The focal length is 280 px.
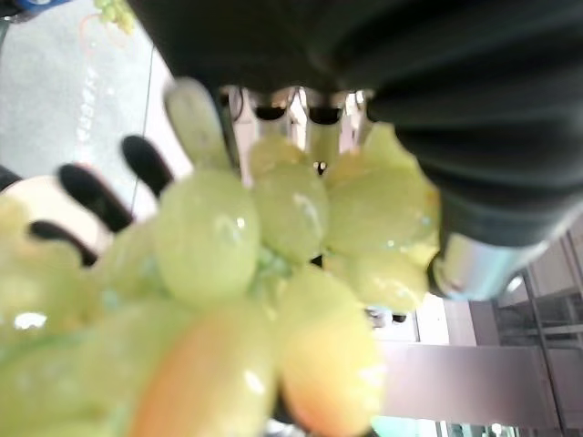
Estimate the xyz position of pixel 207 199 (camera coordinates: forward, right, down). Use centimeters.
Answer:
(7.7, -2.5, -1.0)

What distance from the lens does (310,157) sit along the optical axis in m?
0.12

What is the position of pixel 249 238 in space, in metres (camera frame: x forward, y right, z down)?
(0.077, -0.013, 0.001)

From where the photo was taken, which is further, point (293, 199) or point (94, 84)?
point (94, 84)

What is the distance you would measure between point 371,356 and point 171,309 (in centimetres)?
5.8

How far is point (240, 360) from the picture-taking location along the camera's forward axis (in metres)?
0.07

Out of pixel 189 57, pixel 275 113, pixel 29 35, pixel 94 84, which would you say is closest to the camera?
pixel 189 57

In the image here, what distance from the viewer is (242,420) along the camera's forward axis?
67 mm

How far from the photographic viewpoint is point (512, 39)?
37 millimetres

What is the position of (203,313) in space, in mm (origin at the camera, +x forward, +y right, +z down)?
(78, -26, 21)

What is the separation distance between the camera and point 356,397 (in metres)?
0.07

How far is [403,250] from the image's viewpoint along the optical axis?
8.8cm

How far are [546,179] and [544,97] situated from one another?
0.01 m

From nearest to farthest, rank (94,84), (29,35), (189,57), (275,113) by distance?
(189,57) → (275,113) → (29,35) → (94,84)

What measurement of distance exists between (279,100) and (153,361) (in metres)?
0.09

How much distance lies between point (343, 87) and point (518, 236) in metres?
0.05

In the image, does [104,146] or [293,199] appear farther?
[104,146]

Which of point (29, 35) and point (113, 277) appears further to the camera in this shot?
point (29, 35)

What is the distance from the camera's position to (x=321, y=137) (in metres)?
0.12

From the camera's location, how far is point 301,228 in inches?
3.26

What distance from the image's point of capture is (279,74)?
0.225 ft

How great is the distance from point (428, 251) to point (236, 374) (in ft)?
0.21

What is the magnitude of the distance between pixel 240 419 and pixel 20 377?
2.27 inches
